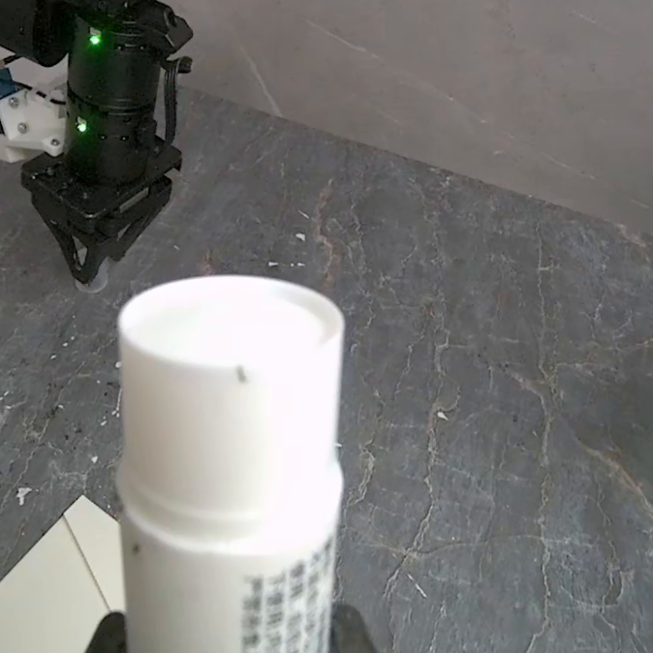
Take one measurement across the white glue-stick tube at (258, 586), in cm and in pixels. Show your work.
Actual size: about 2.2 cm
Edges: (125, 586), (332, 587)
Size in pixels = sqrt((332 - 125)^2 + (587 - 586)^2) = 207 px
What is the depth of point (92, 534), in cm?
37.0
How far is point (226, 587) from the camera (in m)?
0.06
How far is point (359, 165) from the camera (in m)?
0.68
